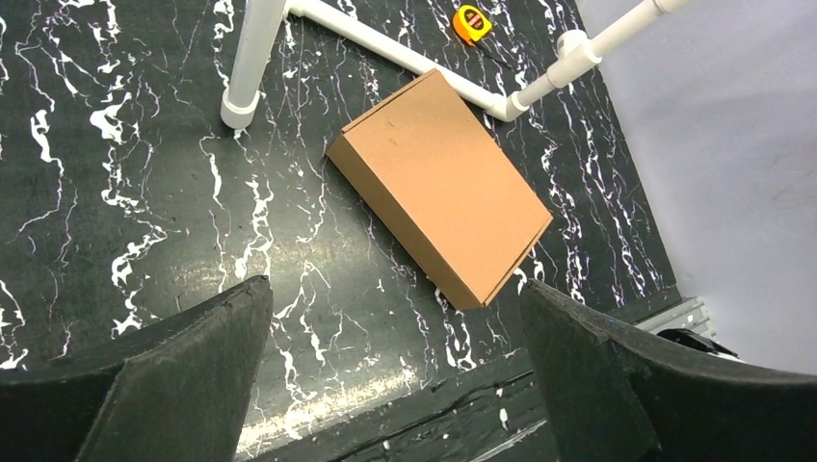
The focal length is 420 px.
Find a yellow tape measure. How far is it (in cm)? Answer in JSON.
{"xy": [472, 24], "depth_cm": 66.6}
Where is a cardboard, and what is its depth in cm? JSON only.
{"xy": [424, 164], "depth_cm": 50.1}
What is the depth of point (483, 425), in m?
0.53
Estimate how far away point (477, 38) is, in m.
0.67
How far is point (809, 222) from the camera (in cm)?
63.0
